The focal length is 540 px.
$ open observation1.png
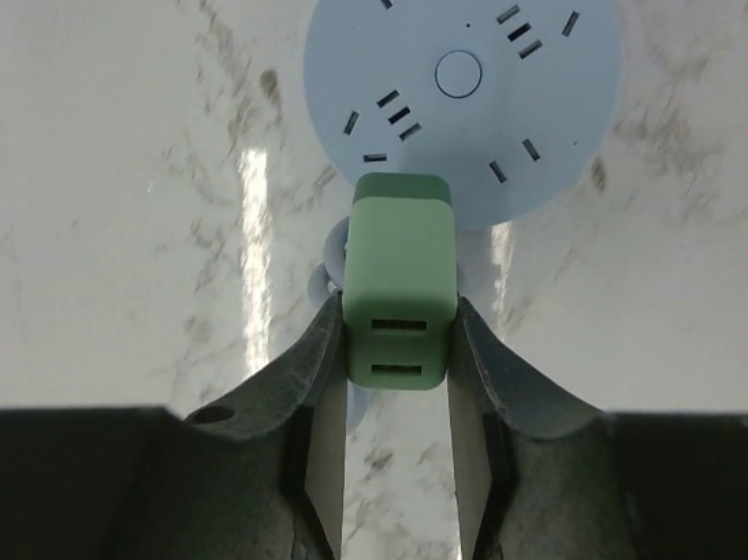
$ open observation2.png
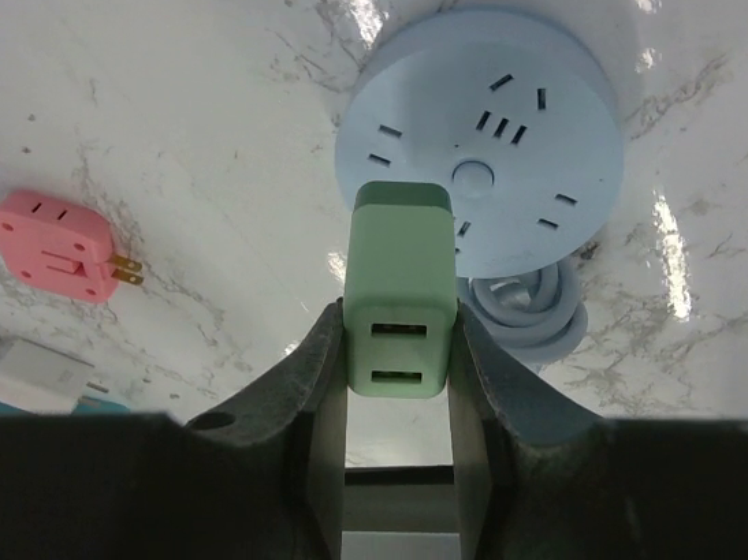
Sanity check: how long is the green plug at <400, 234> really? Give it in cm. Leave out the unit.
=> 5.7
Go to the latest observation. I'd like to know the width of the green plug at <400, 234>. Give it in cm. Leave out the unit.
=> 2.6
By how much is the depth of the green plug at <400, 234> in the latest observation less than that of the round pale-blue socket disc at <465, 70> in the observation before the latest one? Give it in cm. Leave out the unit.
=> 5.0
